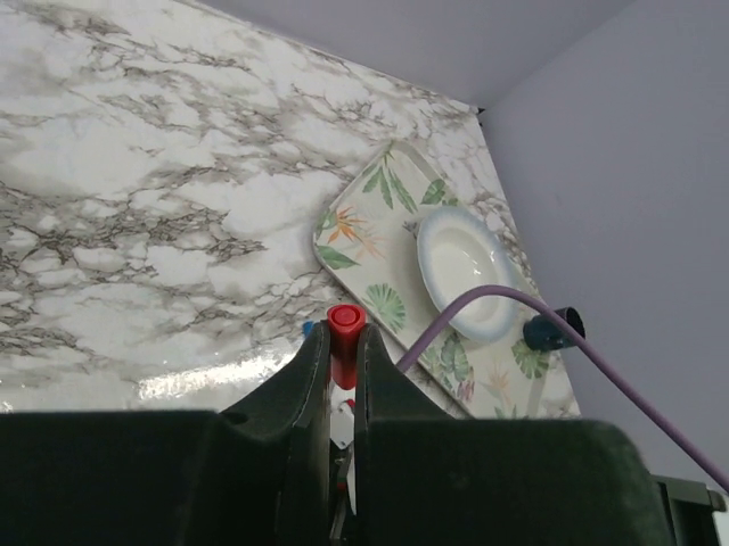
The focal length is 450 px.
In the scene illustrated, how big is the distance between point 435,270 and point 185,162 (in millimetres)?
354

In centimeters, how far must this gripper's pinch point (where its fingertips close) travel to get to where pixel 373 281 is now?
42.9

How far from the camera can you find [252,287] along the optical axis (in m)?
0.474

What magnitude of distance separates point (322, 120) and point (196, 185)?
23.6 cm

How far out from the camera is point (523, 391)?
699 millimetres

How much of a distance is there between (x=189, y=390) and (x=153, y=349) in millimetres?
49

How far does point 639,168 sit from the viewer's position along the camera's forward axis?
76.3 cm

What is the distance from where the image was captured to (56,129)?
40.4cm

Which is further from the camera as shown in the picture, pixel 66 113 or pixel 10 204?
pixel 66 113

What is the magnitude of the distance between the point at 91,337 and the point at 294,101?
1.312ft

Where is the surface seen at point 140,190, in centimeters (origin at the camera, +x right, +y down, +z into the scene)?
(-22.2, -8.6, 43.3)

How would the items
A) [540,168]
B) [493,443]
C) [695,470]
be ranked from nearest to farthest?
[493,443], [695,470], [540,168]

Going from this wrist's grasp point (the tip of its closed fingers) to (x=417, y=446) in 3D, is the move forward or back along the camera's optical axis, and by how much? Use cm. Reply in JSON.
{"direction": "back", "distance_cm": 11.6}

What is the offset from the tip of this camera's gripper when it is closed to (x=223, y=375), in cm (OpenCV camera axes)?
(-13.0, 7.4, 27.4)

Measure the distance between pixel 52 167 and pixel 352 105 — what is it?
425mm

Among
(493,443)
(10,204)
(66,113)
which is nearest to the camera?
(493,443)

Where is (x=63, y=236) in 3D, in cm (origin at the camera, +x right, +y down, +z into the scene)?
(-26.1, -3.6, 37.8)

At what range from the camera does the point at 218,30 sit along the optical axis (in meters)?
0.568

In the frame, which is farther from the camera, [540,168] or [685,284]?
[540,168]

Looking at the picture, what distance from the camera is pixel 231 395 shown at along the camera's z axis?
0.422 meters

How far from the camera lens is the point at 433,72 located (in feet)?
2.679

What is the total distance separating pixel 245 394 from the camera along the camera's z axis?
430 mm

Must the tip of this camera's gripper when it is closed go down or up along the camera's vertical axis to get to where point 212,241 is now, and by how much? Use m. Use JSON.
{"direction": "up", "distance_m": 0.057}

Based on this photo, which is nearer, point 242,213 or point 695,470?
point 242,213

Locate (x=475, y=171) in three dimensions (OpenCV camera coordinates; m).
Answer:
(0.206, -0.205, 0.851)

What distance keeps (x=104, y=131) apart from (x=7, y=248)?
0.483 ft

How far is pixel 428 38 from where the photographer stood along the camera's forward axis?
732mm
